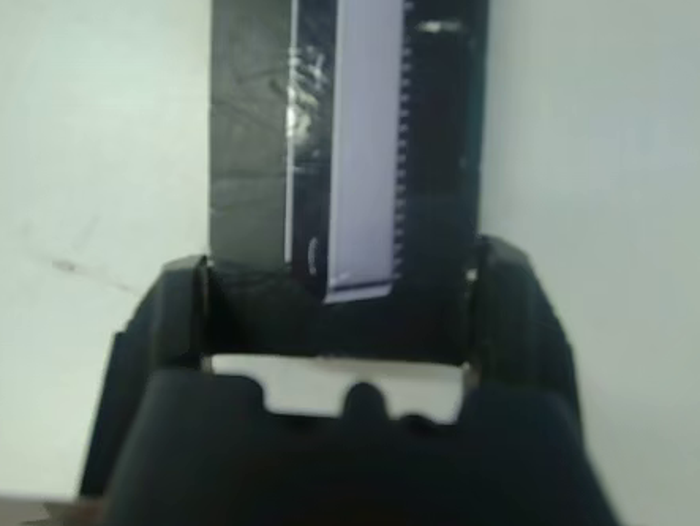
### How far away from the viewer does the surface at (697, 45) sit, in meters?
0.129 meters, roughly.

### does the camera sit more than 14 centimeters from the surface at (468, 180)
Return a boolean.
false

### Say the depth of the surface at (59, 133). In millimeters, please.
It's roughly 127 millimeters from the lens.

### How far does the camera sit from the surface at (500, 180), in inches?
The camera is 5.1 inches from the surface at (500, 180).

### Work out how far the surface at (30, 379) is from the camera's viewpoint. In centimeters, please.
12.6 centimeters, roughly.

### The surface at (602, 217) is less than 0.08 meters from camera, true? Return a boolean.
false

